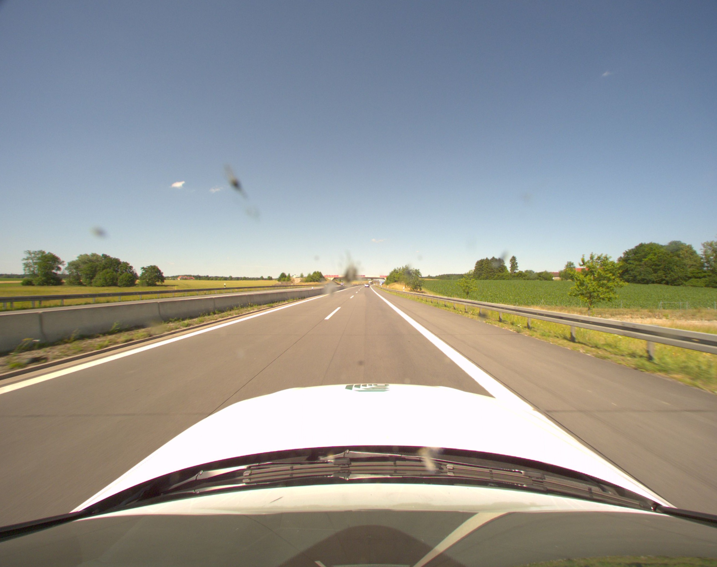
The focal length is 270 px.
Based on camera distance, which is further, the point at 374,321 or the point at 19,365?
the point at 374,321

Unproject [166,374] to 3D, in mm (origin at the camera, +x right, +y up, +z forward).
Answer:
(-3387, -1567, 4604)

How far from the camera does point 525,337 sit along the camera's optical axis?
24.8ft

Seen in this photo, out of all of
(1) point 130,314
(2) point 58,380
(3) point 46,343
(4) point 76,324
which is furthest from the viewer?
(1) point 130,314

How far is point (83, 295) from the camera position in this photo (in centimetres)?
1873

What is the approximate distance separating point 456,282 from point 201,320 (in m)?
34.3

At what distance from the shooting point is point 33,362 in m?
5.26

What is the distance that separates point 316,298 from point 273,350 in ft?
73.4

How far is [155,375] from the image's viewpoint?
457 cm

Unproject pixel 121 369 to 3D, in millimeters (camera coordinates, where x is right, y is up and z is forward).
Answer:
(-4385, -1560, 4851)

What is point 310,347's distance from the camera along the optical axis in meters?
6.45

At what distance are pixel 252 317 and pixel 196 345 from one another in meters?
5.62

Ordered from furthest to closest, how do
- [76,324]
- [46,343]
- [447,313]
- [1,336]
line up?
[447,313], [76,324], [46,343], [1,336]

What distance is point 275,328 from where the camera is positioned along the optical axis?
929 centimetres

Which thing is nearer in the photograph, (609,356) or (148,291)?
(609,356)

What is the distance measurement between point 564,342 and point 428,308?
955 centimetres

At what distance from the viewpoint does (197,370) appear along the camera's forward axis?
4.80 meters

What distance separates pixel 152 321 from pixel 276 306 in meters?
9.60

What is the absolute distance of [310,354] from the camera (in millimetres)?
5797

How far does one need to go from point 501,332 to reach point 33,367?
1107 cm

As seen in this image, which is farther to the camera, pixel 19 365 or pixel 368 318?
pixel 368 318

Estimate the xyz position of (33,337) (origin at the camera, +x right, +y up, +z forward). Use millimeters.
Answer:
(-7589, -1251, 6160)

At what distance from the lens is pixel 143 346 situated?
6648mm
